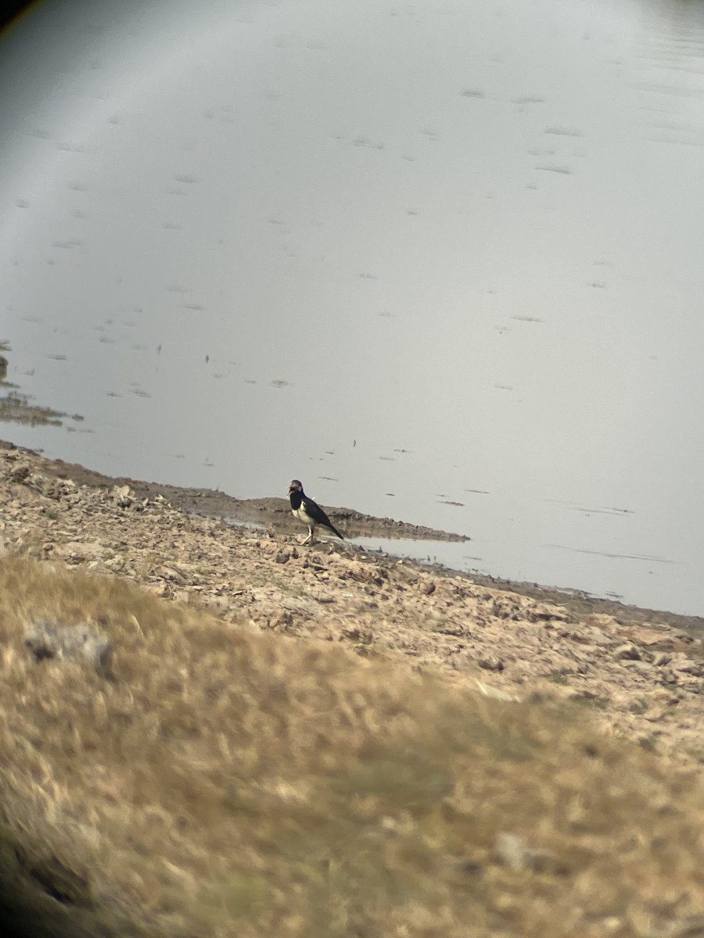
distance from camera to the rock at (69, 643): 2.44 m
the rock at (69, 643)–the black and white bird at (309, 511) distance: 0.67 m
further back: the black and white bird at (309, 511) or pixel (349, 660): the black and white bird at (309, 511)
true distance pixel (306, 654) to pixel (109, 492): 0.79 m
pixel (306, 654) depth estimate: 2.44 m
